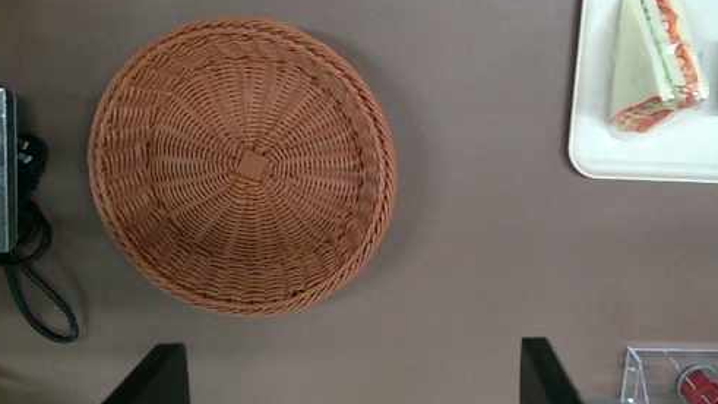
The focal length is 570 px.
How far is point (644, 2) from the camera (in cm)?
55.7
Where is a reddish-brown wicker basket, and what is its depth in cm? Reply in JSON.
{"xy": [242, 152], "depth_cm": 57.8}
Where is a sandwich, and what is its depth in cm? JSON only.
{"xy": [660, 82], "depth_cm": 49.6}
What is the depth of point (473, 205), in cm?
61.5
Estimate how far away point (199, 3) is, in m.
0.562
